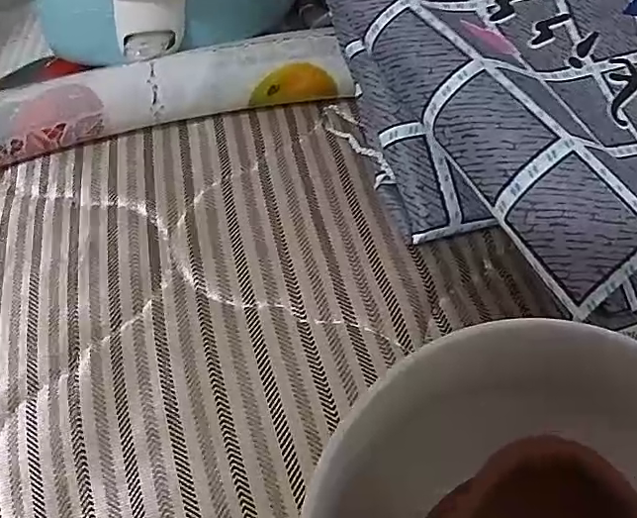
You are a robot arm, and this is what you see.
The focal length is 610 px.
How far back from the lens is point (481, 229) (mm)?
236 millimeters.

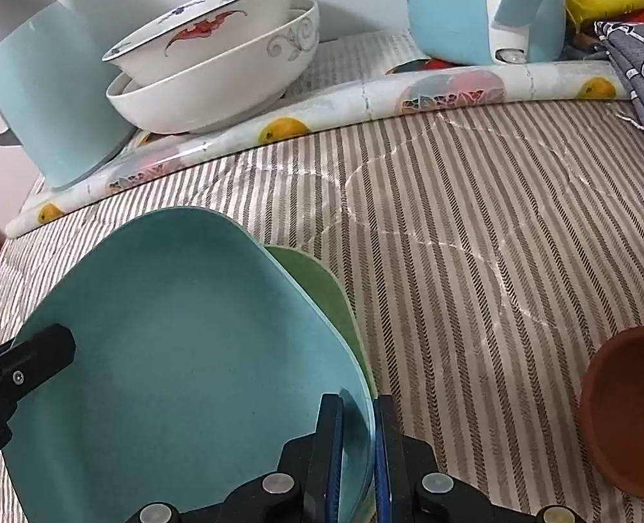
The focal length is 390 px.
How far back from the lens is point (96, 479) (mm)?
125 millimeters.

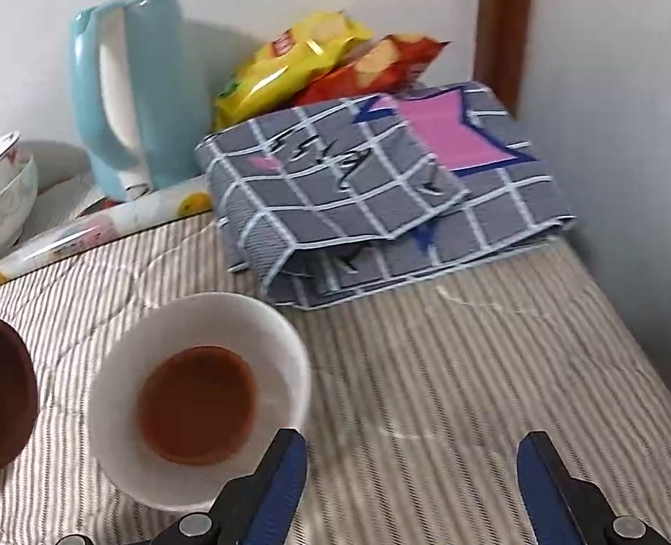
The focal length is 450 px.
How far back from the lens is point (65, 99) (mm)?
462 millimeters.

